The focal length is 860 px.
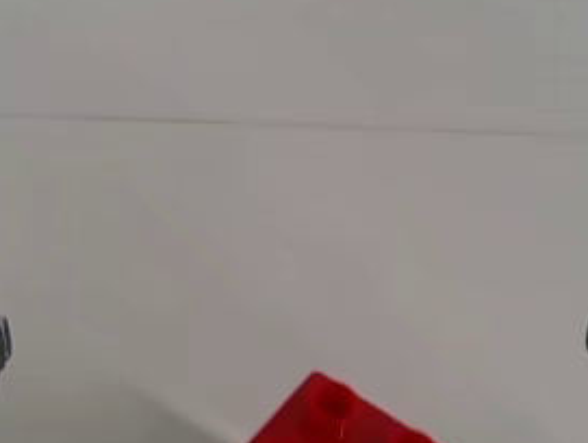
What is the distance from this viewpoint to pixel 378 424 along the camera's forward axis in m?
0.15

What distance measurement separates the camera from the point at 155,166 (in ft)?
0.87

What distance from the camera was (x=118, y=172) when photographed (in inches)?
10.26

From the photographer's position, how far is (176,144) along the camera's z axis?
27.7 cm

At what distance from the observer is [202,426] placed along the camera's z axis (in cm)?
19.0

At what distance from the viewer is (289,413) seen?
0.15 metres
